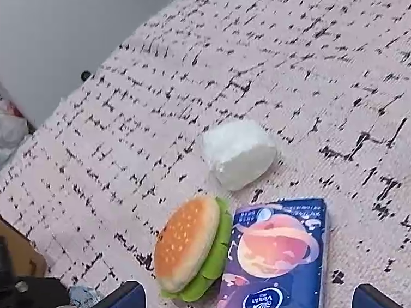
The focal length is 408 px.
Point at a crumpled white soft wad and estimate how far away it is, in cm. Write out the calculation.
Position in the image: (239, 153)
Edge pixels: (208, 169), (268, 132)
Apparent span = sqrt((268 - 208)^2 + (169 - 132)^2) = 70 px
Real span: about 4.4 cm
Depth = focal length * real span / apparent span = 408 * 4.4 / 70 = 25.6 cm
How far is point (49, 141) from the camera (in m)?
0.429
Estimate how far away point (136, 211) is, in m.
0.299
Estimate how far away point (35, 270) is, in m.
0.292
